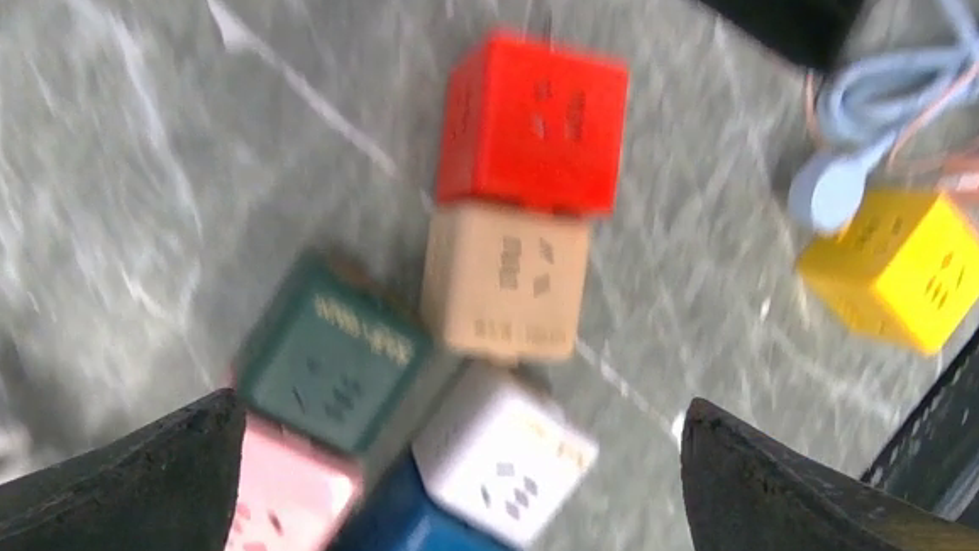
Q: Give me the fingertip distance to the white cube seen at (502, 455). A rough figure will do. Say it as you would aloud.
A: fifteen centimetres
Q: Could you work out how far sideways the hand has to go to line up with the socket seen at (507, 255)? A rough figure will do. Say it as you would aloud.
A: one centimetre to the right
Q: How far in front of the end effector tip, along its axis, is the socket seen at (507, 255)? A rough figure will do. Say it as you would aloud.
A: twelve centimetres
